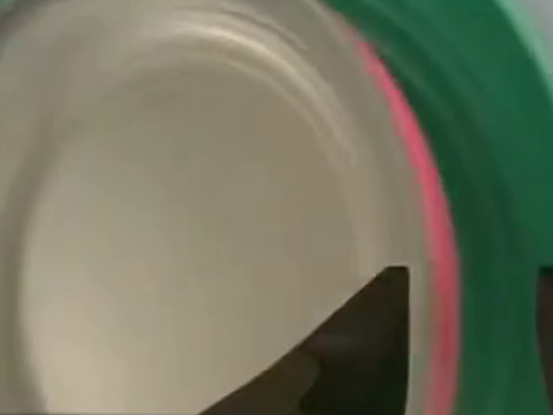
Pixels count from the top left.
Query: Work out how far point 252,248 is from the camera's viewpoint. I need it in millimetres. No need to be exact.
Result: 172
Query: Point 162,221 closer than point 361,260? Write 1 for yes and 0 for no.
Result: 0
Query: Of point 326,207 and point 550,189, which is a longer way from the camera?
Result: point 326,207
Query: Taking depth into account, what's the distance between point 252,248 and point 326,207 in millimetres? No need to be exact.
Result: 25
Query: Guess how far point 250,135 is from the lens. I need it in millimetres. No need to be exact.
Result: 172
Query: How far back from the lens is point 193,176 in millimetres? No need to be exact.
Result: 183
Query: Point 250,135 from point 361,260, distance in millimetres? No need to be exact.
Result: 46
